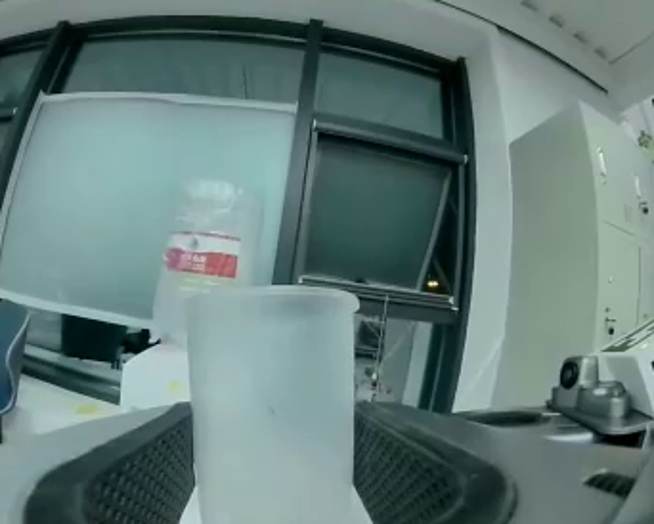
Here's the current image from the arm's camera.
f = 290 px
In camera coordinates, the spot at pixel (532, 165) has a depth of 1.10 m.
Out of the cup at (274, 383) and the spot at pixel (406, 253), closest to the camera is the cup at (274, 383).
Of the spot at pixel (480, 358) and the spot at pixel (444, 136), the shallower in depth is the spot at pixel (480, 358).
